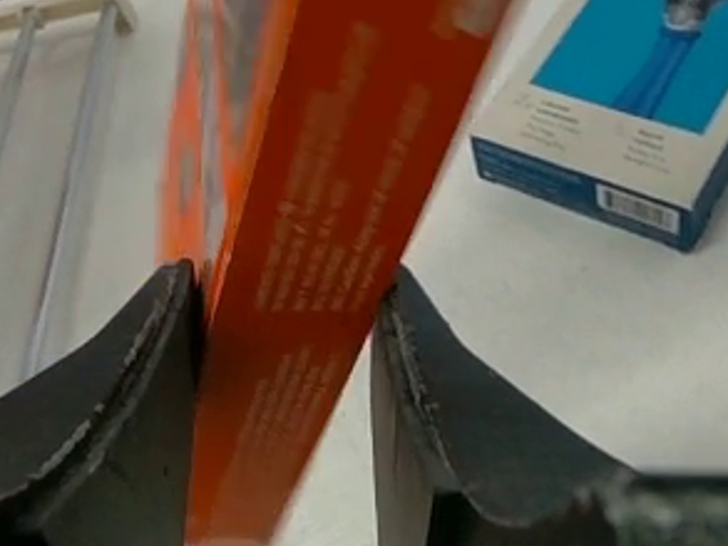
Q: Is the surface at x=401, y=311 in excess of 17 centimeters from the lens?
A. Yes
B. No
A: B.
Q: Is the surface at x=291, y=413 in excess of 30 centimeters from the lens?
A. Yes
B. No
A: B.
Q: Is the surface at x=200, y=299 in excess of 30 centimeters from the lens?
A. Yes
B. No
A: B.
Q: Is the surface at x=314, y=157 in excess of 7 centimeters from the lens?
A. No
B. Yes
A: B.
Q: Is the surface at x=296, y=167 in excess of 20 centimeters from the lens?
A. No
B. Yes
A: A.
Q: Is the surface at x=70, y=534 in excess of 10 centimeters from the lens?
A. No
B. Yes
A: A.
